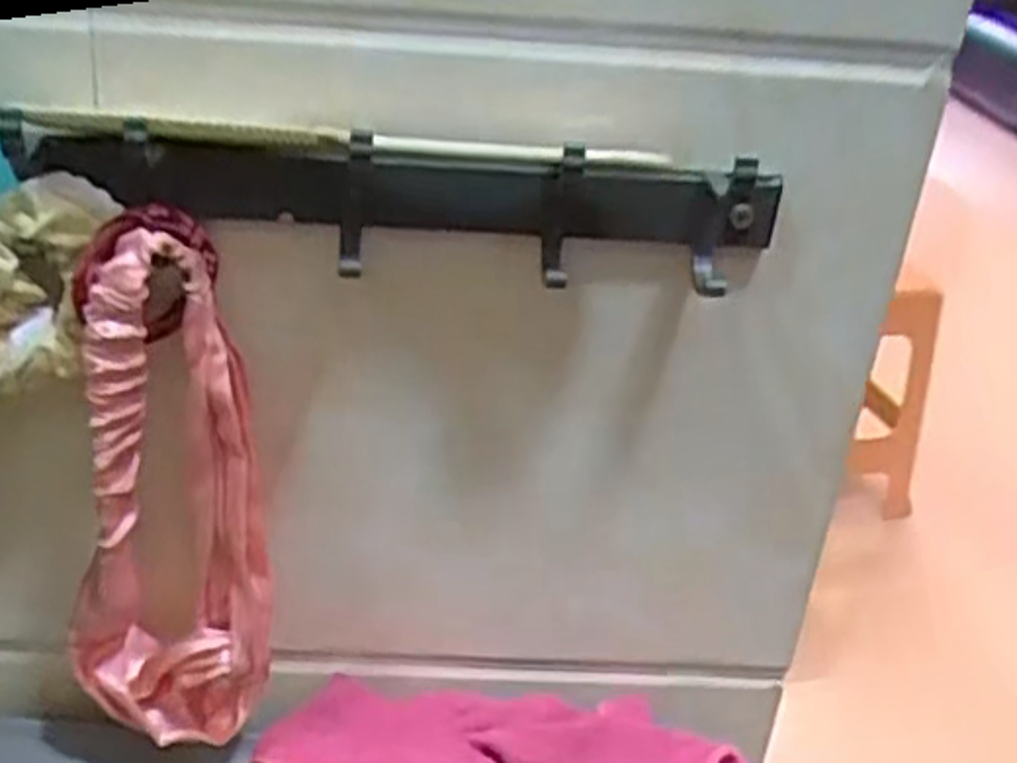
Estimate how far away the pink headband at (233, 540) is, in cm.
47.4
